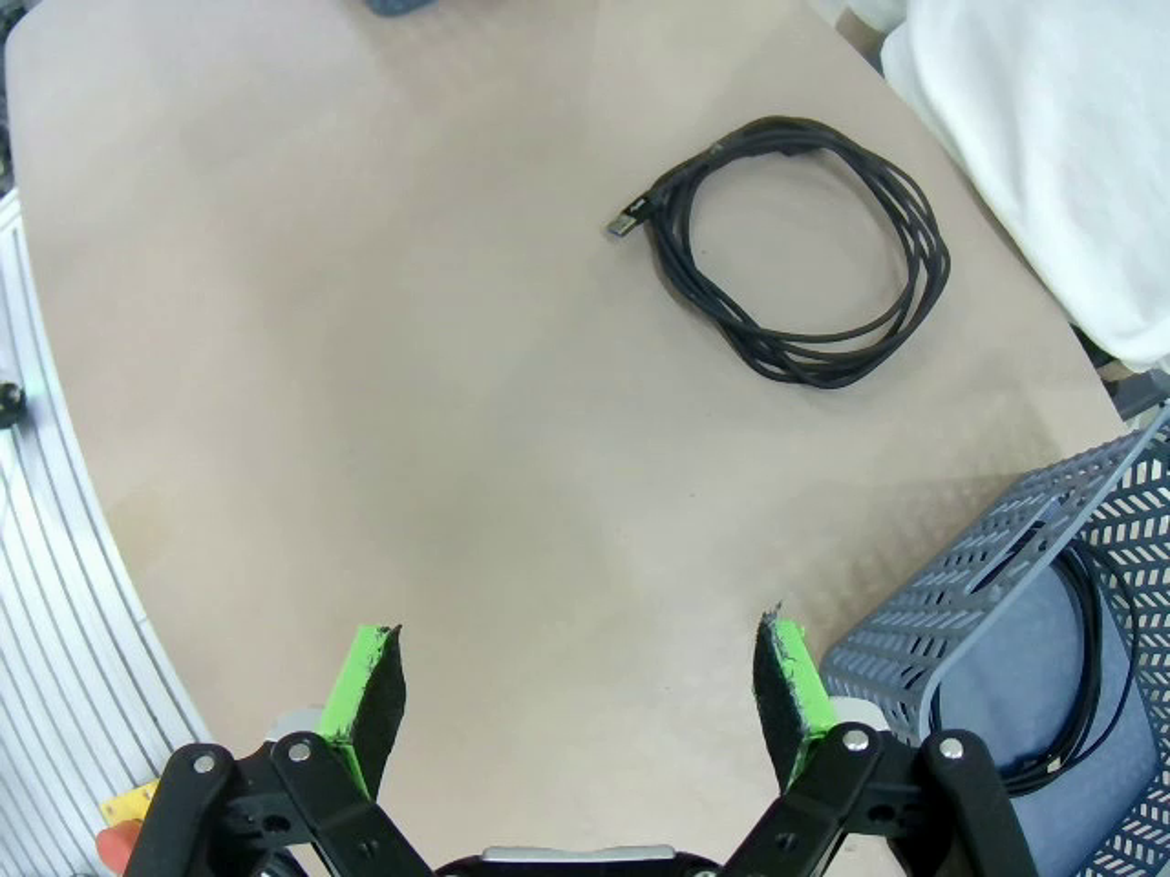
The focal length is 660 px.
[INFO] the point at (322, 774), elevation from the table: 24 cm.
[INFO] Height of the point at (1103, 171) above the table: 9 cm.
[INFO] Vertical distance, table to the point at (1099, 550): 2 cm.
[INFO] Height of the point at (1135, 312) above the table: 4 cm.
